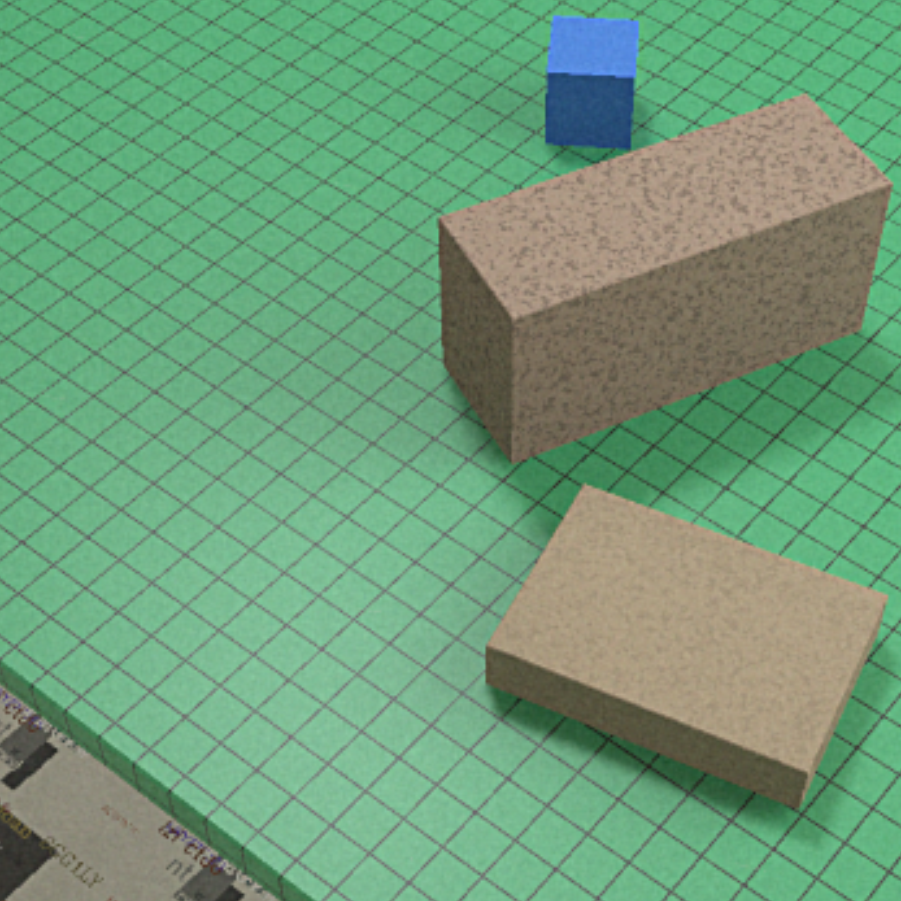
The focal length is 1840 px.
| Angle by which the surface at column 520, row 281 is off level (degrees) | 0 |
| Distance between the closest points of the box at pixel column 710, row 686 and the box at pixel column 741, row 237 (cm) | 5.7 |
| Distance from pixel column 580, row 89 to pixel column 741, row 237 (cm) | 24.8 |
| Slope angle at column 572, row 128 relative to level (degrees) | 90 |
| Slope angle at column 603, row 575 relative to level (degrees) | 0 |
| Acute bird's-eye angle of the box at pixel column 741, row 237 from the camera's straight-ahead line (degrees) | 65 |
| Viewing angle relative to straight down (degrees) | 42 |
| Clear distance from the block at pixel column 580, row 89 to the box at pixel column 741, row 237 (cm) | 12.5 |
